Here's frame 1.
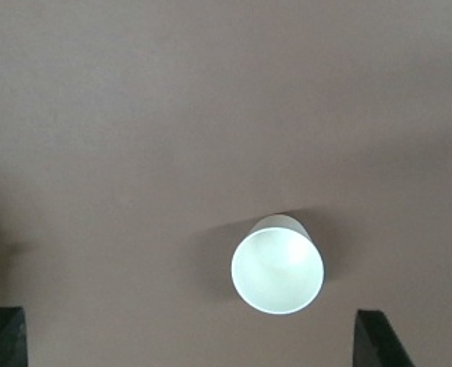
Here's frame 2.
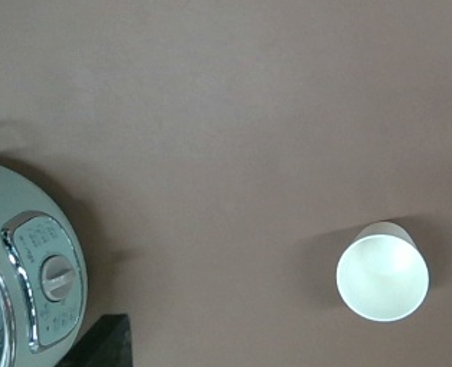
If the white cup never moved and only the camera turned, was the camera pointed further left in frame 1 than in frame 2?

no

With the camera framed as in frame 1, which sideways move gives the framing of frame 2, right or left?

left

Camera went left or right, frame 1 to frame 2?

left

